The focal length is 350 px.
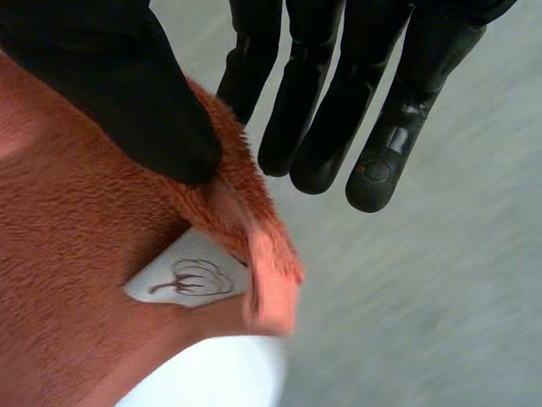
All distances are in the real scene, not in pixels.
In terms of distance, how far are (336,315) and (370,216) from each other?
18.3cm

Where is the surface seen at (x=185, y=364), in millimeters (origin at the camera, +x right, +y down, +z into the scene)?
(-117, 220, 474)

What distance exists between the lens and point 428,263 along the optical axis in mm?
564

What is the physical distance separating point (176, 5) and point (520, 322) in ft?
2.434

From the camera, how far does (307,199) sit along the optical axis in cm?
58.0

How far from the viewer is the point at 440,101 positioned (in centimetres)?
51.4

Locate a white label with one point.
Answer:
[190,280]

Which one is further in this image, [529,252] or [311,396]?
[311,396]

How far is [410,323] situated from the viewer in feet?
1.931

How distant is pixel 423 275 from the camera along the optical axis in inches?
22.43

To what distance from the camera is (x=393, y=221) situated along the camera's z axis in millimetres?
561

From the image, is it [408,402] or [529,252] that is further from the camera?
[408,402]

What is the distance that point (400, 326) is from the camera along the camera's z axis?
0.592m

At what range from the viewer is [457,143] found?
0.522 m

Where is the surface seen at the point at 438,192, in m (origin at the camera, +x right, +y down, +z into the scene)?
(0.256, -0.016, 0.541)

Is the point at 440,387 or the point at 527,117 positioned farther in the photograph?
the point at 440,387

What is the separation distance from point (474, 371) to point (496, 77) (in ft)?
1.529

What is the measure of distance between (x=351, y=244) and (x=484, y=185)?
21.6 cm
